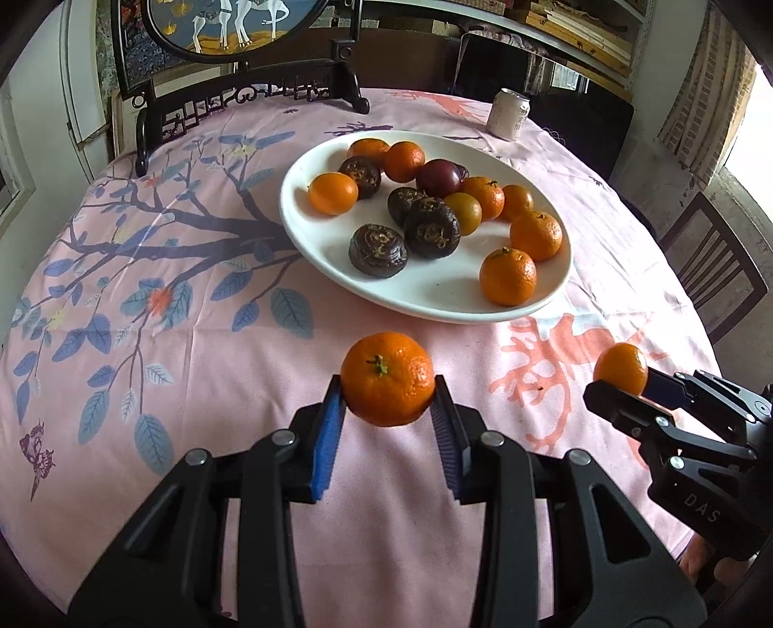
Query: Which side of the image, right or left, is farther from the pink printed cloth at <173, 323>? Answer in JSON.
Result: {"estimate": "right"}
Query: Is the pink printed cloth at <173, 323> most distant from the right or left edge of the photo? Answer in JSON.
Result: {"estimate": "right"}
